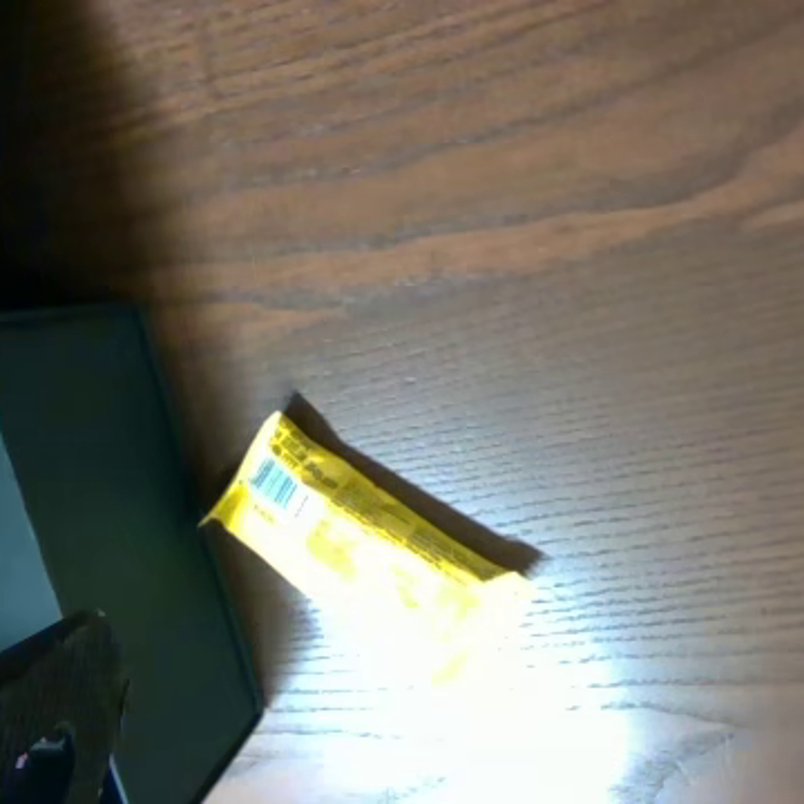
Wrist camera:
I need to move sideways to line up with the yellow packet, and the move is 1.1 inches left.
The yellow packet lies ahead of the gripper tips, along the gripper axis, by 5.6 inches.
